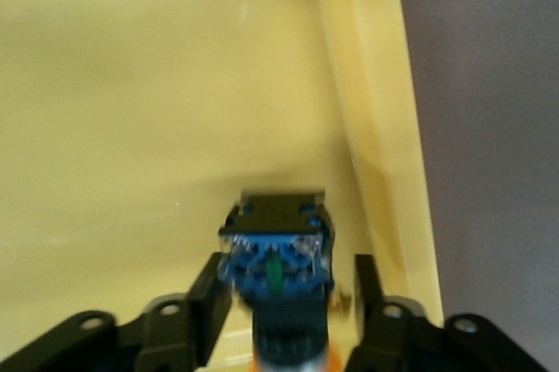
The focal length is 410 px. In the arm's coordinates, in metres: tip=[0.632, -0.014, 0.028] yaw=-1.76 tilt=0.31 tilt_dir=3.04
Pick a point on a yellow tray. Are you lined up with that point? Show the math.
Yellow tray: pixel (194, 39)
Where the gripper would land: (295, 275)
Error right in the picture: about -0.036 m
Error up in the picture: about 0.089 m
Picture right, in the arm's axes = (cos(yaw), sin(yaw)) = (cos(-1.76), sin(-1.76)) = (-0.188, -0.982)
Picture up, in the arm's axes = (-sin(yaw), cos(yaw)) = (0.982, -0.188)
Move = error right * picture right + error up * picture up = -0.036 * (-0.188, -0.982) + 0.089 * (0.982, -0.188) = (0.094, 0.019) m
Target = tip + move = (0.632, -0.014) + (0.094, 0.019) = (0.726, 0.005) m
Length of the move = sqrt(0.094^2 + 0.019^2) = 0.096 m
Lined up (within 0.02 m)? 0.096 >= 0.02, so no
